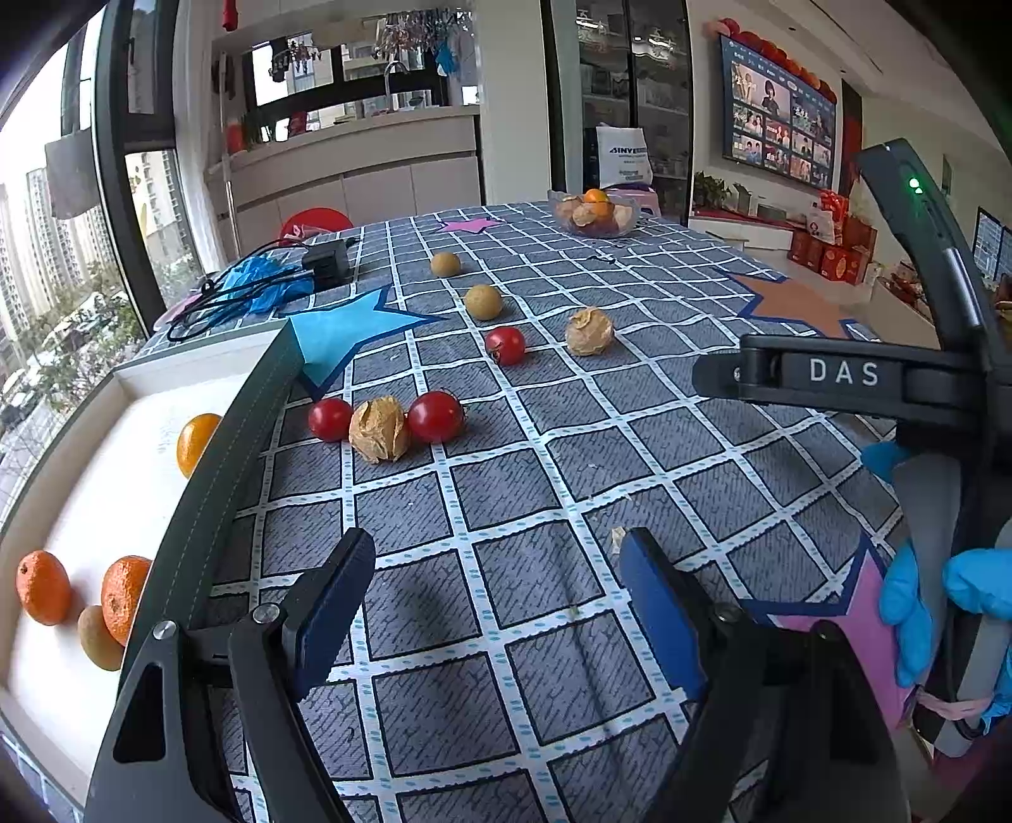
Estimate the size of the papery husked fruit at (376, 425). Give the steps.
Actual size ≈ 2.7 cm
Edges: (370, 401), (385, 461)
Apparent size = √((385 − 370)² + (461 − 401)²) = 62 px
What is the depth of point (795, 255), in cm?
224.4
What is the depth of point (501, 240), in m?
0.432
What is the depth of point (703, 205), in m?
2.048
